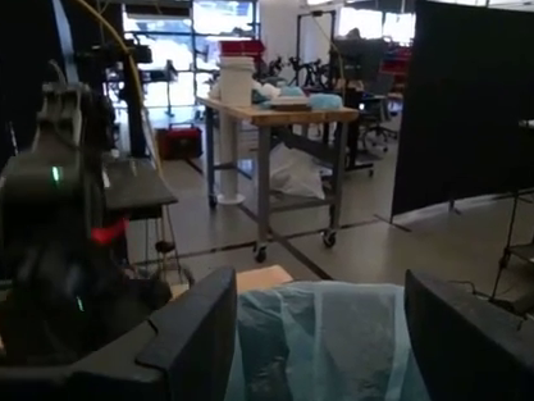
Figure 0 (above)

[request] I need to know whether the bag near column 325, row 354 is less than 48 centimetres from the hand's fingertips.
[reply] yes
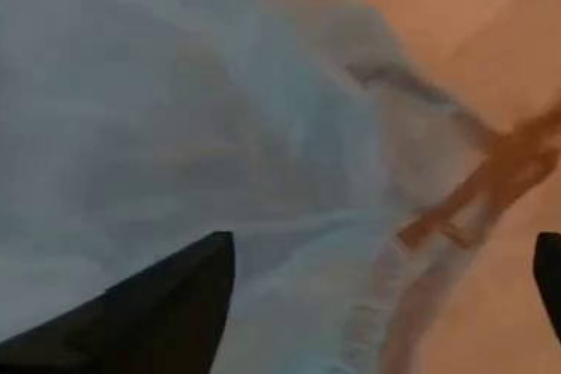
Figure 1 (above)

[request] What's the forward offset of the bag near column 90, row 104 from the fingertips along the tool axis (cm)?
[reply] approximately 18.2 centimetres
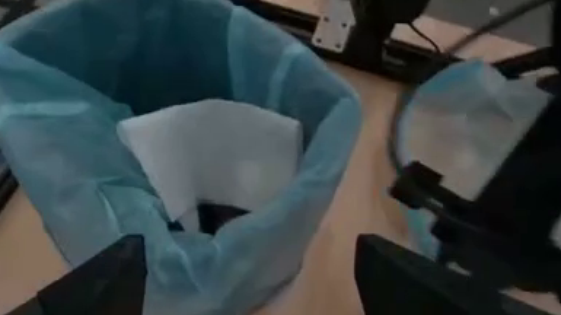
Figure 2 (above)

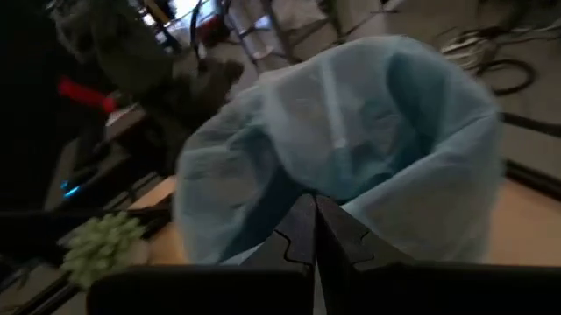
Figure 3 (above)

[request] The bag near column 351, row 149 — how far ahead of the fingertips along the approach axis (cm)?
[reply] approximately 15.3 centimetres
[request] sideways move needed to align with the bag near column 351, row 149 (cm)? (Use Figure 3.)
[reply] right by 5.3 centimetres
